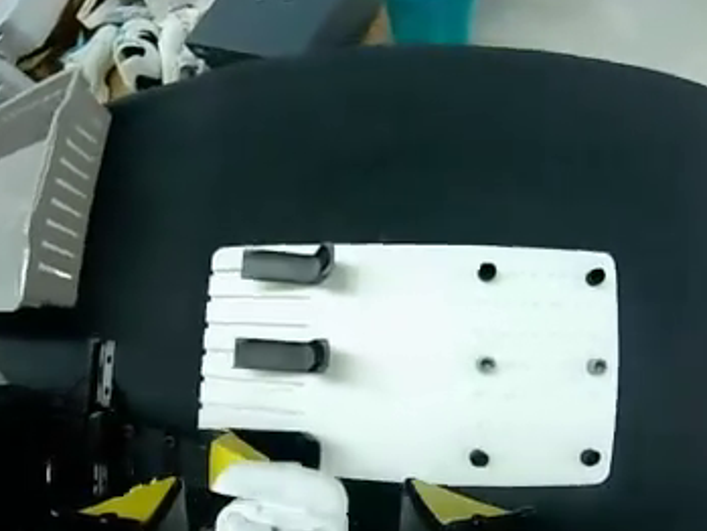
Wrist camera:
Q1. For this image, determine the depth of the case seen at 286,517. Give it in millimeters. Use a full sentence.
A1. The case seen at 286,517 has a depth from the camera of 132 mm.

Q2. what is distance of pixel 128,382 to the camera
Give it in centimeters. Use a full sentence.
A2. Pixel 128,382 appears at a camera distance of 31.1 cm.

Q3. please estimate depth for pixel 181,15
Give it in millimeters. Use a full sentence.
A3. Seen from the camera, pixel 181,15 lies at a depth of 700 mm.

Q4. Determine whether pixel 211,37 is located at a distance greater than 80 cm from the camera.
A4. No

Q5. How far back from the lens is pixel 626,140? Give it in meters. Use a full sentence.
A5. The estimated depth of pixel 626,140 from the camera is 0.296 m.

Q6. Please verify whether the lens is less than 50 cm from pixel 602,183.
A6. Yes

